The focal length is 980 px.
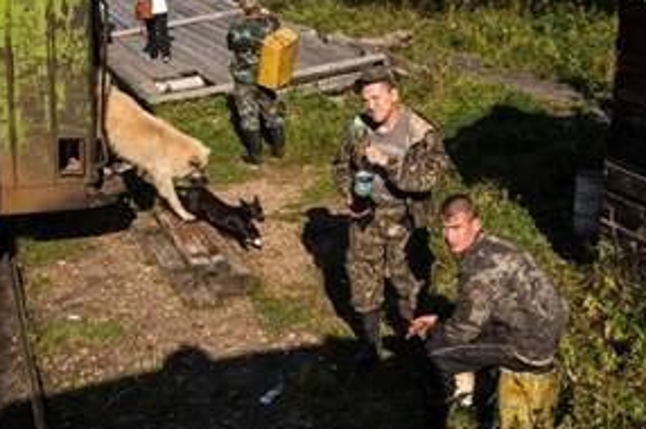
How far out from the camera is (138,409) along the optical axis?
22.1 feet

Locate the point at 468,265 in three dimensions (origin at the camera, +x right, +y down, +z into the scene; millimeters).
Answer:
(825, 289, 5731)

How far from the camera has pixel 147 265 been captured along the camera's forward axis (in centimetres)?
911

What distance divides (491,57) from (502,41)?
696 mm

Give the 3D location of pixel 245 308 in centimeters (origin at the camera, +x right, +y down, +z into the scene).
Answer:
(-66, 79, 828)

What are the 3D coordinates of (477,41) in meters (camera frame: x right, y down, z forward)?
(2.62, -2.95, 16.99)

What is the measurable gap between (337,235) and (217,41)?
791 cm

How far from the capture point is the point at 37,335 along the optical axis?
772 centimetres

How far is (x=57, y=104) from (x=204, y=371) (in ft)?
8.07

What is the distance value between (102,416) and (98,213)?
4.18 metres

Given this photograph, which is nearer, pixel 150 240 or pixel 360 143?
pixel 360 143

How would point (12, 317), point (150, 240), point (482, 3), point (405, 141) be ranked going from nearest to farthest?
point (405, 141)
point (12, 317)
point (150, 240)
point (482, 3)

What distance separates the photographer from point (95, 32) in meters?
7.80

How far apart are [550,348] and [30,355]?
12.1 feet

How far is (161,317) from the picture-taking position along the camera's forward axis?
807 centimetres

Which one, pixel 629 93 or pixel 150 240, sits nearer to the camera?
pixel 629 93

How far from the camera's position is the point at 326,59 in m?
15.1

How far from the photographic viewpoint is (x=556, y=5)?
18.1m

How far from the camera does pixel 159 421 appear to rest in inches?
261

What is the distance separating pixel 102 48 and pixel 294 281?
105 inches

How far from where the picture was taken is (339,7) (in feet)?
67.5

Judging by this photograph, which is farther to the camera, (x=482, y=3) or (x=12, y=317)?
(x=482, y=3)

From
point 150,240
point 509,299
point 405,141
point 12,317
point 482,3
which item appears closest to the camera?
point 509,299
